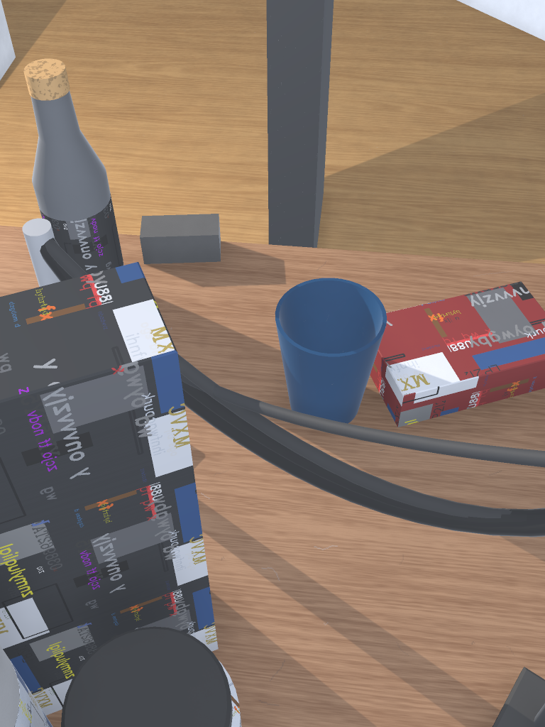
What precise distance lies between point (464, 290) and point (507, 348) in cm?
12.0

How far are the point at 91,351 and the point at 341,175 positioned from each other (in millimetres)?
2079

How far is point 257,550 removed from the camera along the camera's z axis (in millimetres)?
578

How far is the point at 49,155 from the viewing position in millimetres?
617

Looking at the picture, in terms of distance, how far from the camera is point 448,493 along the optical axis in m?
0.61

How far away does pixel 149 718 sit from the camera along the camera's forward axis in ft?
1.21

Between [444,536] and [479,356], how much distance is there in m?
0.15

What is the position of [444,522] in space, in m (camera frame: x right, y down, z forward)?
(0.087, 0.080, 0.403)

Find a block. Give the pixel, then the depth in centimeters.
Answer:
(180, 238), 76.6 centimeters

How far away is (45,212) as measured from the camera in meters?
0.65

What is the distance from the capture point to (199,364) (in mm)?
699

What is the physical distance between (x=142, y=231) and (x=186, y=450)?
0.45 m

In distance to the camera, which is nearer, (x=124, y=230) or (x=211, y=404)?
(x=211, y=404)

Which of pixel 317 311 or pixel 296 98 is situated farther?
pixel 296 98

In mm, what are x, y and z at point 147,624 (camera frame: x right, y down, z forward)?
(-73, 152, 465)

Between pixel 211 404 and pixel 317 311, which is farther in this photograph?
pixel 317 311

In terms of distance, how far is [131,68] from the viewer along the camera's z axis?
271.4 centimetres

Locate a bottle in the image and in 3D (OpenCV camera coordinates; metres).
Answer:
(70,174), at (-0.158, -0.148, 0.624)

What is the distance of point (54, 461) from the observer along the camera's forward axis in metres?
0.33
